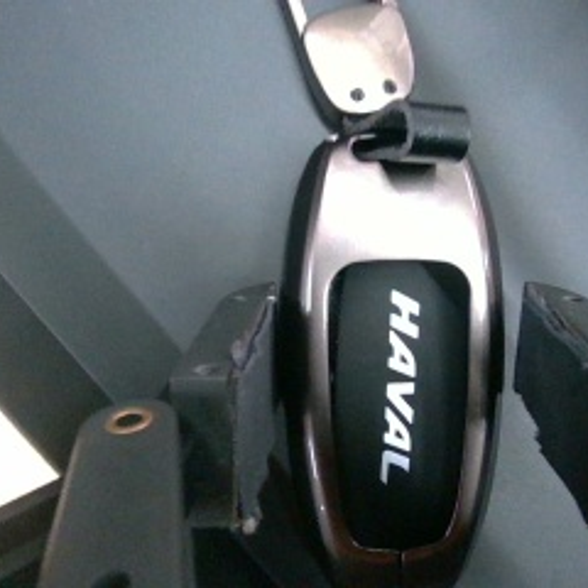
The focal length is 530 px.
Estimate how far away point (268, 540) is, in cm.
9.5
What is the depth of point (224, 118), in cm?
10.9
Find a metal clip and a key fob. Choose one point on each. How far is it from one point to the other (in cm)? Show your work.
Metal clip: at (356, 52), depth ~ 10.2 cm
Key fob: at (388, 336), depth ~ 8.5 cm
Difference across the image ~ 5.3 cm
Depth difference = 10.2 - 8.5 = 1.7 cm
Straight-line distance = sqrt(difference across the image**2 + depth difference**2) = sqrt(5.3**2 + 1.7**2) = 5.6 cm
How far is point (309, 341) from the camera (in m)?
0.084
